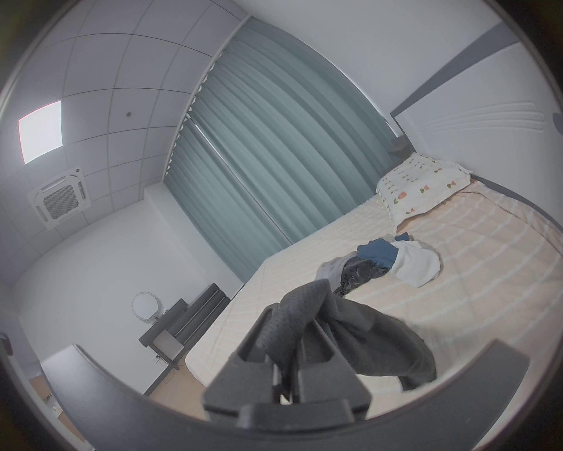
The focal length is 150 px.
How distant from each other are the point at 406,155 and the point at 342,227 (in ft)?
2.726

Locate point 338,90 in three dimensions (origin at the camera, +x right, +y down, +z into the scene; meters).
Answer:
(0.547, -1.280, 1.085)

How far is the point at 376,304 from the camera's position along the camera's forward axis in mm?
401

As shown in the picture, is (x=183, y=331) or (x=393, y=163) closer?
(x=393, y=163)

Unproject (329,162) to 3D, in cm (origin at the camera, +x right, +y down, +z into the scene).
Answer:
(49.1, -64.3, 143.7)

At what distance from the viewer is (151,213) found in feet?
8.390

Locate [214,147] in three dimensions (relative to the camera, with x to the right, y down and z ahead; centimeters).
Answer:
(-92.1, -108.9, 187.0)

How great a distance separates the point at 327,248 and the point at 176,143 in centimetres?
290.4

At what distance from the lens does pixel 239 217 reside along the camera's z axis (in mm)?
2235

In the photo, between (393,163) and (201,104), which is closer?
(393,163)

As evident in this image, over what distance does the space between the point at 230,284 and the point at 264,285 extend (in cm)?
197.5

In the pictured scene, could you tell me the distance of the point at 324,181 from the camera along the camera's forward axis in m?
1.543

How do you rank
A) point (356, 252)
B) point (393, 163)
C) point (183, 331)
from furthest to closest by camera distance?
1. point (183, 331)
2. point (393, 163)
3. point (356, 252)

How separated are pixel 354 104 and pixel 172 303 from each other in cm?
378.1

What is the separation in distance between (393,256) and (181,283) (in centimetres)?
315.6

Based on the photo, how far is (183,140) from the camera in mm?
2034

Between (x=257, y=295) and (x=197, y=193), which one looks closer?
(x=257, y=295)

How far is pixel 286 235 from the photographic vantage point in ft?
6.668

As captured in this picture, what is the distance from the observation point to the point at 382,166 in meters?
1.247

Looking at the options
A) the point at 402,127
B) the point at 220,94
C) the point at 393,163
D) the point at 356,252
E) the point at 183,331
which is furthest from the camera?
the point at 183,331

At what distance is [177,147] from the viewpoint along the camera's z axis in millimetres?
2159

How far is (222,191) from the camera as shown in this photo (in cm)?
215.6

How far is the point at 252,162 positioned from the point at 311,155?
730mm
